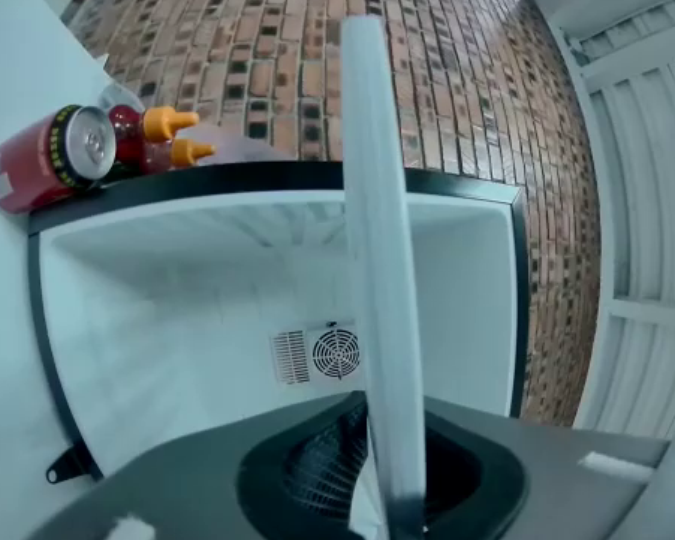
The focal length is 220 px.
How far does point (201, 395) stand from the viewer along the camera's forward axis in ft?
1.025

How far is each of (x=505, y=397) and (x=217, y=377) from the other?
15.37 inches

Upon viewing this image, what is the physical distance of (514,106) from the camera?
0.568m

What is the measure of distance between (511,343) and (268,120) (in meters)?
0.595

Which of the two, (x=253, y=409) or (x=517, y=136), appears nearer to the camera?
(x=253, y=409)

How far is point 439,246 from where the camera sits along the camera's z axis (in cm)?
26.0

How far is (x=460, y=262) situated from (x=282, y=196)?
0.200 meters

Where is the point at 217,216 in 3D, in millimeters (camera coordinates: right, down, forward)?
(-88, -40, 160)

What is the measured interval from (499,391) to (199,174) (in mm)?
323

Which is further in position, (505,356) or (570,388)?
(570,388)

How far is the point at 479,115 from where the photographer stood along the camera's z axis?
1.784ft

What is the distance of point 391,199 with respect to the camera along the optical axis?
6.5 centimetres

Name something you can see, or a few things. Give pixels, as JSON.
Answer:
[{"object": "shelf", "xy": [382, 261]}, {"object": "red can", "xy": [51, 159]}]

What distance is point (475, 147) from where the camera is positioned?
54.3 cm

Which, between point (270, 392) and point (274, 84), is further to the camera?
point (274, 84)

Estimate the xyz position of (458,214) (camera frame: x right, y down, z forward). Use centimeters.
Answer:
(11.1, -5.3, 18.8)

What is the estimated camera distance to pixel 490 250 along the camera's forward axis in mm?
192

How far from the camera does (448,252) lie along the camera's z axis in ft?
0.812
